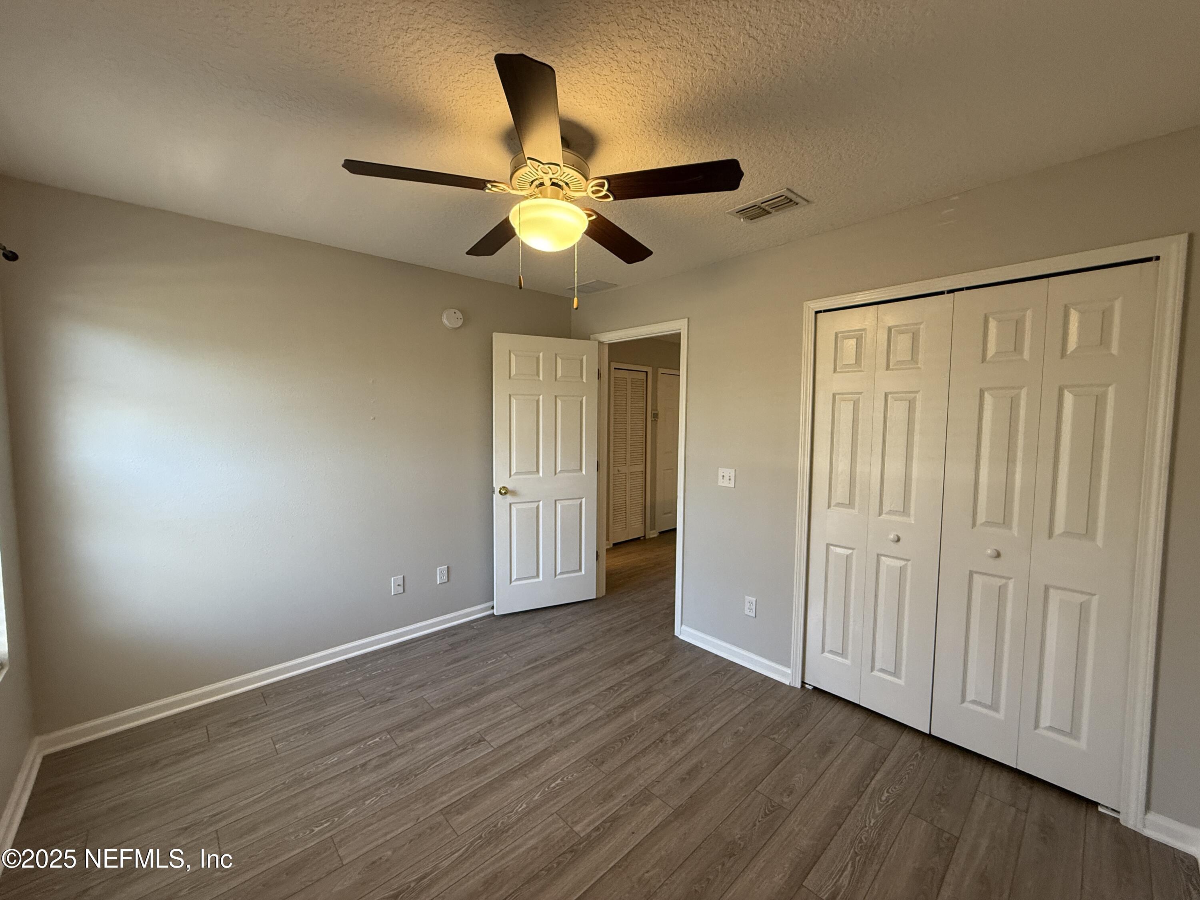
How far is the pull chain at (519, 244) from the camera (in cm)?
158.7
